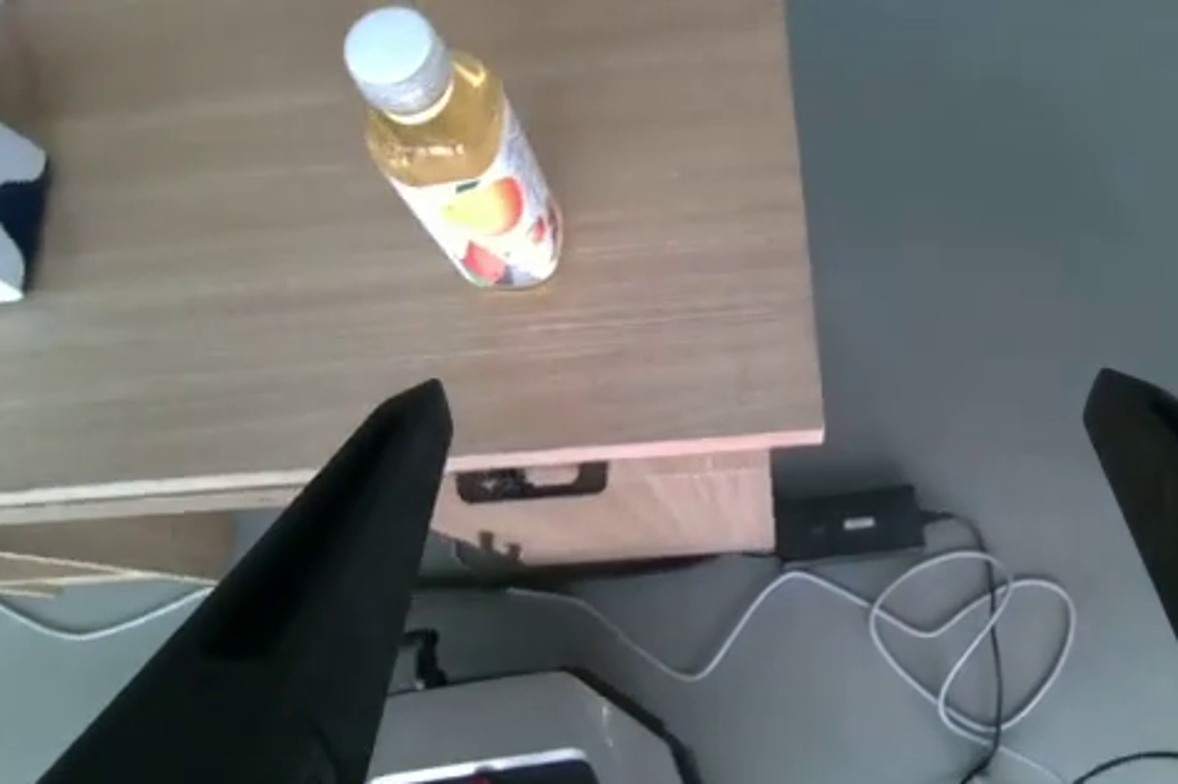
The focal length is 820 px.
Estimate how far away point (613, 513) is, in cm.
75.5
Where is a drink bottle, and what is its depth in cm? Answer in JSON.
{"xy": [459, 153], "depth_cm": 36.0}
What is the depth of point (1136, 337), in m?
1.203
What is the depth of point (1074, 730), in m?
1.071
